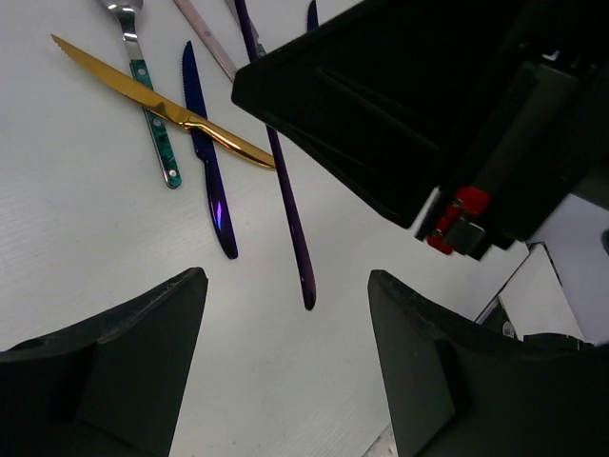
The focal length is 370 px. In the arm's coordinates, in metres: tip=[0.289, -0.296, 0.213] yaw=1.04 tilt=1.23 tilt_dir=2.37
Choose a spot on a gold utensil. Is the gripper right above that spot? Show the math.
Gold utensil: at (108, 75)
Going straight down, the gripper lands at: (287, 276)
Gap right in the picture: about -0.068 m
Gap up in the picture: about 0.183 m
Picture right, in the arm's axes = (cos(yaw), sin(yaw)) = (cos(1.04), sin(1.04)) = (0.506, 0.862)
Picture up, in the arm's axes = (-sin(yaw), cos(yaw)) = (-0.862, 0.506)
Move = gap right * picture right + gap up * picture up = -0.068 * (0.506, 0.862) + 0.183 * (-0.862, 0.506) = (-0.192, 0.034) m
Goal = tip + move = (0.289, -0.296) + (-0.192, 0.034) = (0.097, -0.262) m
Distance to move = sqrt((-0.192)^2 + 0.034^2) = 0.195 m
Lined up (within 0.02 m)? 0.195 >= 0.02, so no
